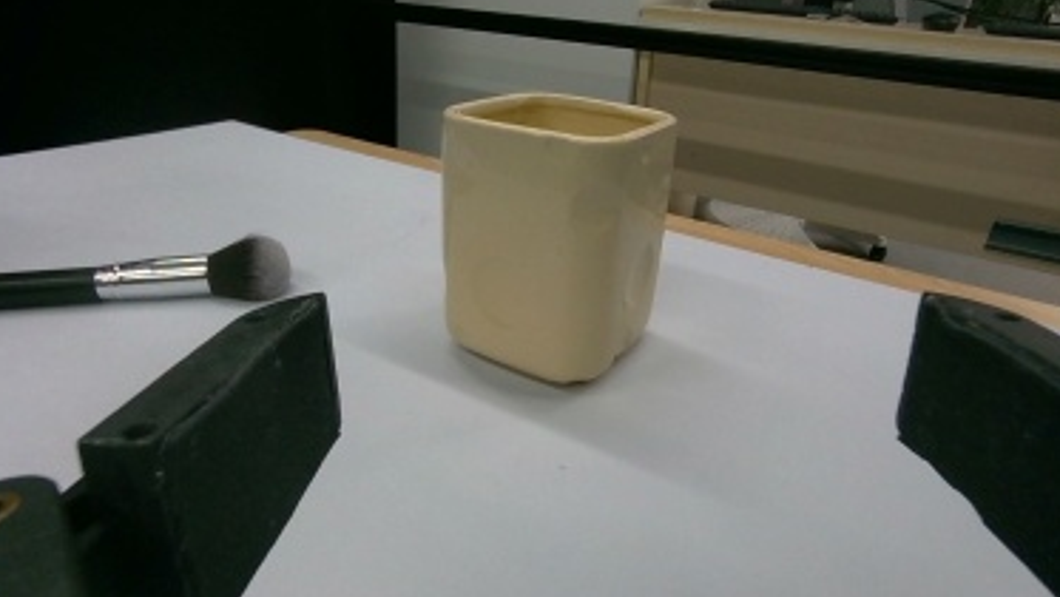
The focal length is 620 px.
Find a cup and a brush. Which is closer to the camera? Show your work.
Cup: at (555, 234), depth ≈ 23.2 cm
Brush: at (126, 277), depth ≈ 30.5 cm
Depths: 23.2 < 30.5
Answer: cup
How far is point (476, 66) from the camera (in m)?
1.73
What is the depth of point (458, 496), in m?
0.21
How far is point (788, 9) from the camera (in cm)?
149.3
